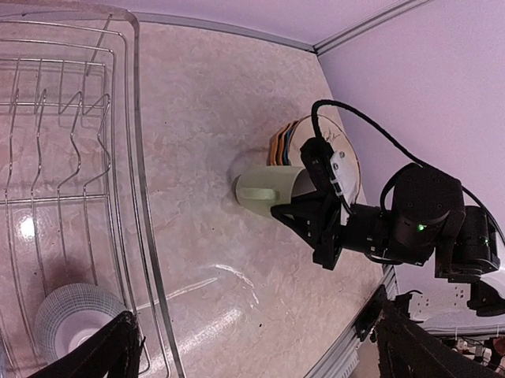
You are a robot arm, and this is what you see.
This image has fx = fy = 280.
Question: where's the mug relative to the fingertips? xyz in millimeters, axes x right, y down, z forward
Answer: 18, -47, 279

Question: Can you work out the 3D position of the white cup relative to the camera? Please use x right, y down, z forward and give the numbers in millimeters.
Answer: -156, 113, 190

